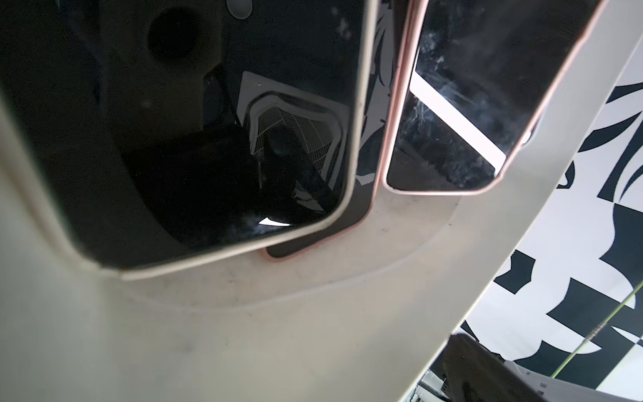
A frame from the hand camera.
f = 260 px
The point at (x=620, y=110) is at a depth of 48.4 cm.
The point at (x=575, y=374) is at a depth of 55.1 cm.
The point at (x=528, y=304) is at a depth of 60.8 cm.
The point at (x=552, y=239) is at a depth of 56.9 cm.
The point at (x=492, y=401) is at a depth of 7.5 cm.
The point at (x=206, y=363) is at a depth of 8.6 cm.
